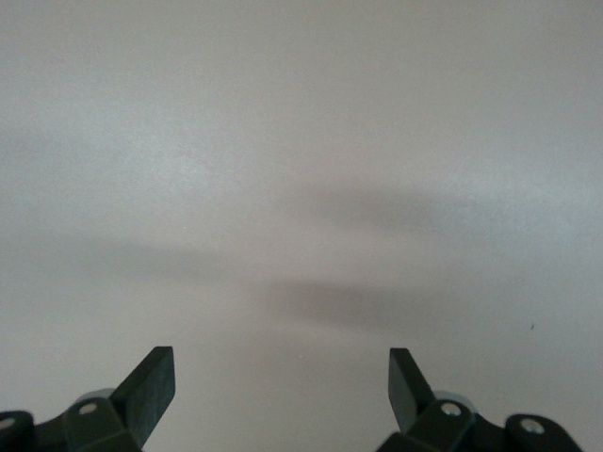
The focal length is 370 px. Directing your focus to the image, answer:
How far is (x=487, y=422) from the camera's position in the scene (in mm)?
106

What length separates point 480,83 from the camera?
29.3 centimetres

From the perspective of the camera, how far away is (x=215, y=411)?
0.32 metres

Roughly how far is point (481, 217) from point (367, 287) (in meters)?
0.11

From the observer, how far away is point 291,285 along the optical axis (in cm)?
31.1

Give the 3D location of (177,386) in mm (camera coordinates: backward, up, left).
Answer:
(-320, -138, 112)

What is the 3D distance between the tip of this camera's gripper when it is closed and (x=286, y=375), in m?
0.17

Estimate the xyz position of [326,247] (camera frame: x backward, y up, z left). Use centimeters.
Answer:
(-30.7, -1.4, -1.8)

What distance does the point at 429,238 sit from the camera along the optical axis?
308 millimetres

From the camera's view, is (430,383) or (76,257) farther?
(430,383)

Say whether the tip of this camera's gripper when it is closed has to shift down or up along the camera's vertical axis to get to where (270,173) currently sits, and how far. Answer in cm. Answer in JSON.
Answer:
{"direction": "up", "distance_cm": 10.8}

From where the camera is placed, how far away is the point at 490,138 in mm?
299

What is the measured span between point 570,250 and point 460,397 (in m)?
0.16

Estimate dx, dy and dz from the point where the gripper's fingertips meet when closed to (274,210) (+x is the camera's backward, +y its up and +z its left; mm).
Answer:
(-138, 78, 14)

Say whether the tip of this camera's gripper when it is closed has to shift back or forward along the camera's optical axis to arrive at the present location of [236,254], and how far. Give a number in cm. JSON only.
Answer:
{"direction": "forward", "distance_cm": 14.2}

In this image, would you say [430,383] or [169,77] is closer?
[169,77]

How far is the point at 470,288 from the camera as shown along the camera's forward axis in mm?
315

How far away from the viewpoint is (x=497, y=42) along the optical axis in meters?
0.29

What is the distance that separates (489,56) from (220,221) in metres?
0.26

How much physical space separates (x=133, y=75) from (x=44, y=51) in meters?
0.07

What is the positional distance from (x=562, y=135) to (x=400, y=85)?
14.2 centimetres

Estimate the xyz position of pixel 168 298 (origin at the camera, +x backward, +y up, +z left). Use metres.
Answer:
(-0.309, -0.058, 0.116)

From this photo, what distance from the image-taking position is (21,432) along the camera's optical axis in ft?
0.32

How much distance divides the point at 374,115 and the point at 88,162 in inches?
9.25

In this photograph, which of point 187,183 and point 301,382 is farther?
point 301,382
